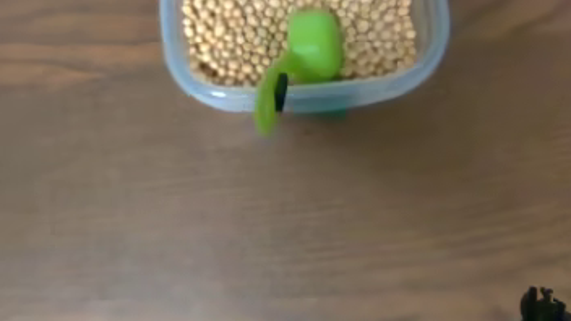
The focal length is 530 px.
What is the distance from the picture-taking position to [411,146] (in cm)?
36.0

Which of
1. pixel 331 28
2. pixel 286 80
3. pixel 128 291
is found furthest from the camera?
pixel 128 291

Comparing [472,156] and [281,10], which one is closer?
[281,10]

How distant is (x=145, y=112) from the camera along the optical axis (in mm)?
358

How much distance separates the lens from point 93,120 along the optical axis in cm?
35.5

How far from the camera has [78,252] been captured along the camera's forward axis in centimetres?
33.5

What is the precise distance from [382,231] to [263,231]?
7.7 centimetres

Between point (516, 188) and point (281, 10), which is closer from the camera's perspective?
point (281, 10)

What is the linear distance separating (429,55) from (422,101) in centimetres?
7.6

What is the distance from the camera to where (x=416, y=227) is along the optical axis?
1.143 ft

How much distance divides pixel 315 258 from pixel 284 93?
4.57 inches

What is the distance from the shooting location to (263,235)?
13.50 inches

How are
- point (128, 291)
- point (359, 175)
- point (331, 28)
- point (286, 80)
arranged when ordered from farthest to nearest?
point (359, 175), point (128, 291), point (331, 28), point (286, 80)

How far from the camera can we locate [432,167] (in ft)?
1.173

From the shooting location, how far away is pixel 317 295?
1.103ft

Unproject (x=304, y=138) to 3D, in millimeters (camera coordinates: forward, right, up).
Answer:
(359, 12, 15)

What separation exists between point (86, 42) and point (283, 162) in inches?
6.49

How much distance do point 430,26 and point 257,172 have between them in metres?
0.138

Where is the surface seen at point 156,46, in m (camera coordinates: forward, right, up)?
(0.369, -0.092, 0.081)

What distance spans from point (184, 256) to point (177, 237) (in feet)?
0.044

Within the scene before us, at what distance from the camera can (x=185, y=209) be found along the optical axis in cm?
34.4

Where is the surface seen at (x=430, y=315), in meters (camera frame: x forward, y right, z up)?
(0.337, 0.090, -0.097)
